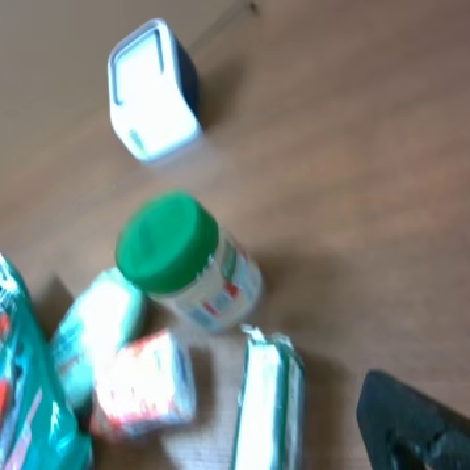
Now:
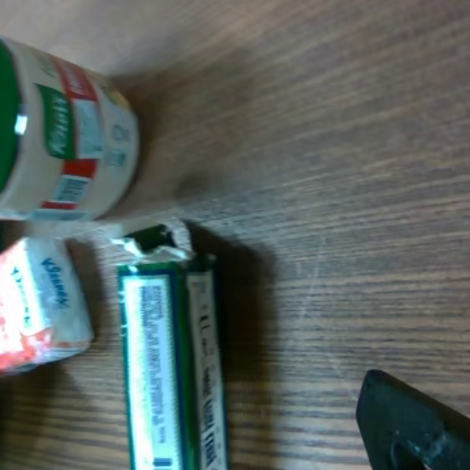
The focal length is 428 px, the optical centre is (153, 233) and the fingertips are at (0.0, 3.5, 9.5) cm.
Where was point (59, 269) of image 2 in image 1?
[184, 360]
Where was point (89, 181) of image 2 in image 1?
[231, 300]
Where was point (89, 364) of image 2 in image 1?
[181, 440]
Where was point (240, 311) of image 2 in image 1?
[315, 400]
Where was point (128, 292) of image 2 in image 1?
[252, 357]
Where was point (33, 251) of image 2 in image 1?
[173, 341]
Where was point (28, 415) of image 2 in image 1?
out of view
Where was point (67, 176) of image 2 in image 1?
[223, 291]
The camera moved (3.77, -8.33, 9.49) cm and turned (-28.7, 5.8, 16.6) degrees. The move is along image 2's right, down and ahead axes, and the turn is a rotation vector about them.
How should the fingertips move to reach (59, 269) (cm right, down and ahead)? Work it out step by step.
Match in image 1: (184, 360)
Lens distortion: small
Without the rotation = (184, 360) rotated by (28.7, -5.8, -16.6) degrees = (143, 136)
Parallax in y = 136 - 269 = -133 px
Pixels from centre = 136 - 233 = -97 px
Depth = (focal length · move down - pixels from centre · move ahead) / parallax = (428 · (-8.33) - (-97) · 9.49) / (-133) = (-3565.24 - (-920.53)) / (-133) = -2644.71 / (-133) = 19.9 cm
Right of the camera = (x - centre x) · depth / focal length = (59 - 153) · 19.9 / 428 = -4.4 cm
Down from the camera = (y - centre y) · depth / focal length = (269 - 233) · 19.9 / 428 = 1.7 cm
Offset = (right, down, depth) - fingertips = (-4.4, 1.7, 19.9) - (0.0, 3.5, 9.5) = (-4.4, -1.8, 10.4) cm
If I closed now, would that point be between the fingertips? no
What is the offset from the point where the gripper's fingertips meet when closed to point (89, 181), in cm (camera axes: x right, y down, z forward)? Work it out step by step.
Match in image 1: (231, 300)
Lens distortion: small
Without the rotation = (231, 300) rotated by (28.7, -5.8, -16.6) degrees = (174, 62)
Parallax in y = 62 - 181 = -119 px
Pixels from centre = 62 - 233 = -171 px
Depth = (focal length · move down - pixels from centre · move ahead) / parallax = (428 · (-8.33) - (-171) · 9.49) / (-119) = (-3565.24 - (-1622.79)) / (-119) = -1942.45 / (-119) = 16.3 cm
Right of the camera = (x - centre x) · depth / focal length = (89 - 153) · 16.3 / 428 = -2.4 cm
Down from the camera = (y - centre y) · depth / focal length = (181 - 233) · 16.3 / 428 = -2.0 cm
Offset = (right, down, depth) - fingertips = (-2.4, -2.0, 16.3) - (0.0, 3.5, 9.5) = (-2.4, -5.5, 6.8) cm
If I closed now, would that point be between the fingertips? no
